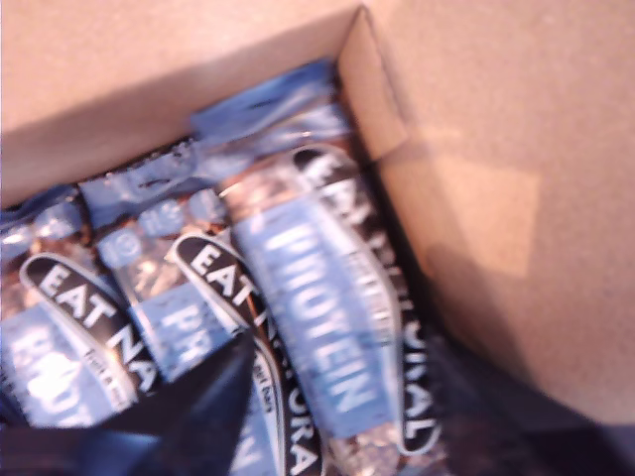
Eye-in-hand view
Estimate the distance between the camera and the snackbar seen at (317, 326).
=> 121 mm.
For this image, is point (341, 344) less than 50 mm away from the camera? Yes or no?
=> No.
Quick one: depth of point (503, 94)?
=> 80 mm.
